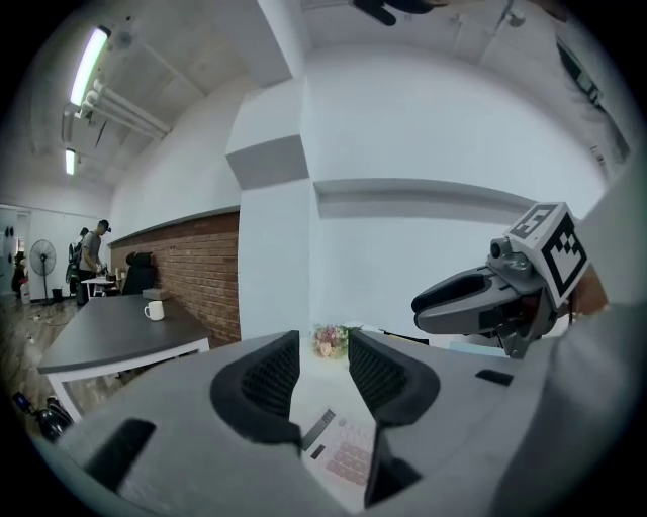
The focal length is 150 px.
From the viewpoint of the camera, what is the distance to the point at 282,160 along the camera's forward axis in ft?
2.053

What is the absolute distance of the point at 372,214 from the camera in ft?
2.620

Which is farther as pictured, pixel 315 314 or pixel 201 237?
pixel 201 237

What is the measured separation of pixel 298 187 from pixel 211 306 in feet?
3.755

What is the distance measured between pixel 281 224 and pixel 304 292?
338 millimetres

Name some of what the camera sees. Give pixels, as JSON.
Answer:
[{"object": "calculator", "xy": [339, 448]}]

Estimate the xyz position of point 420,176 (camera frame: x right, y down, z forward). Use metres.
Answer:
(0.462, -0.383, 0.602)

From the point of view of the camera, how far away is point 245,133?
1.946 ft

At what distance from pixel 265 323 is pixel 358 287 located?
20.76 inches

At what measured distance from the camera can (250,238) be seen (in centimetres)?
74.3

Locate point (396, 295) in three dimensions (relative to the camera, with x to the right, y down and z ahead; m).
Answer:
(0.398, 0.213, 0.761)

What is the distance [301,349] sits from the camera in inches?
20.07

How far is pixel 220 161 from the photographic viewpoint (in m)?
0.893

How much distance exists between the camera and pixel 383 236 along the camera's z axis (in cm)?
78.4

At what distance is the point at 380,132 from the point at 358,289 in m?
0.855

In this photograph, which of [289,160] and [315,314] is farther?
[315,314]

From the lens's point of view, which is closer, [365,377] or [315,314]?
[365,377]

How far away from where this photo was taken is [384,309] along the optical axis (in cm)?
77.2
